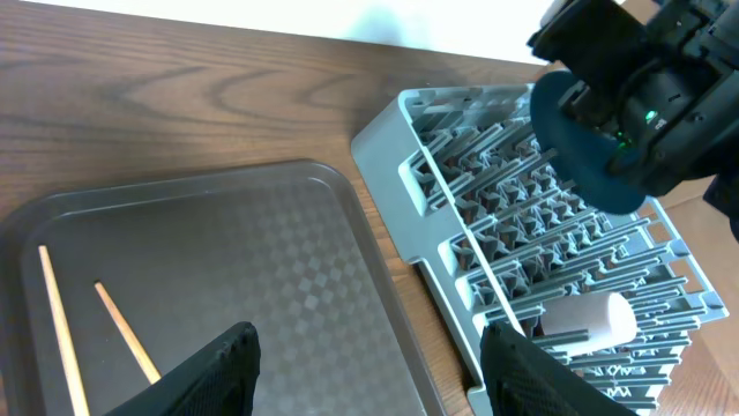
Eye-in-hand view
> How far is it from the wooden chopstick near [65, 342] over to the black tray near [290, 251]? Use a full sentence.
The estimated distance from the black tray near [290, 251] to the wooden chopstick near [65, 342] is 18.1cm.
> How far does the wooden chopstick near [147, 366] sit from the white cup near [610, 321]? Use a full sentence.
The 3D distance between the white cup near [610, 321] and the wooden chopstick near [147, 366] comes to 45.5cm.
